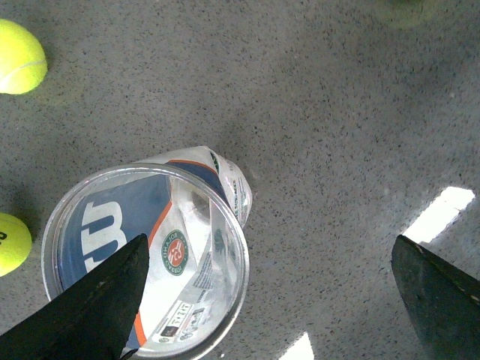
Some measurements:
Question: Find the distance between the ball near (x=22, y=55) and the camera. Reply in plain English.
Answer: 28.4 cm.

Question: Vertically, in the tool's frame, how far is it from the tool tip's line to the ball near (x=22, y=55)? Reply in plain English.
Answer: Should be 3.4 cm up.

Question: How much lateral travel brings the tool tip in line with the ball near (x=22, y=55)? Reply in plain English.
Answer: 21.6 cm to the left or so.

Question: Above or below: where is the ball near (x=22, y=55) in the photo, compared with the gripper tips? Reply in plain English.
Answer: In the photo, the ball near (x=22, y=55) is above the gripper tips.

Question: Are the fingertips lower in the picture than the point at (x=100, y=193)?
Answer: Yes.

